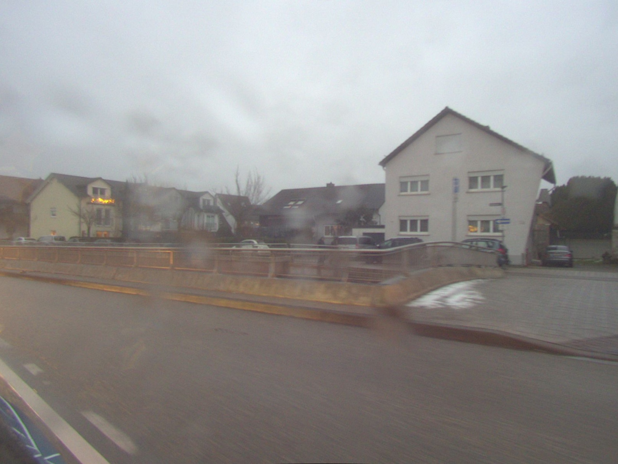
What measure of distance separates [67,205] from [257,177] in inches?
1430

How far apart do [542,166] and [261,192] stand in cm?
1693

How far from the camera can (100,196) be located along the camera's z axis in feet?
165

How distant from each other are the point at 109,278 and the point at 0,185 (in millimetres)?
62103

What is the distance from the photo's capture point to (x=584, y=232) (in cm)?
3965

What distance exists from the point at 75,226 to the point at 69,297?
45.9m

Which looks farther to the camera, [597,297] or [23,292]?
[23,292]

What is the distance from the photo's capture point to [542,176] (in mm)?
22352

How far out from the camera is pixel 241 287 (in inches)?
357

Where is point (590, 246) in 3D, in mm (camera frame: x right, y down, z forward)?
(30161, 1471, 39879)

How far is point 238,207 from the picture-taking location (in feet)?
79.7

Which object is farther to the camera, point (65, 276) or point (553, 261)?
point (553, 261)

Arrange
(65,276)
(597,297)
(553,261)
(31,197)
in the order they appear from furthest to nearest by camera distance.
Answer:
(31,197) > (553,261) > (65,276) > (597,297)

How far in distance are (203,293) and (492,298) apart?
651cm

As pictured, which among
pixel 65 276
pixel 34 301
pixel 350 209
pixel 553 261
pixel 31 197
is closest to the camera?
pixel 34 301

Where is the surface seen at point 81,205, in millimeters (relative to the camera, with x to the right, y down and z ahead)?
(-28384, -3255, 49575)

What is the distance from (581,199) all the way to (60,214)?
6429cm

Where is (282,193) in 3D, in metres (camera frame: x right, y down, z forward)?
(-3.51, -5.06, 52.54)

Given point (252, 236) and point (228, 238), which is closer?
point (252, 236)

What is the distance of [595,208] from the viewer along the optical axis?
145 feet

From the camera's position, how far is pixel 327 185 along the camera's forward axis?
51.2 m

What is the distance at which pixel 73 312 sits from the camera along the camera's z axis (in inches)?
312

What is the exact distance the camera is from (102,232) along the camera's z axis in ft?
168
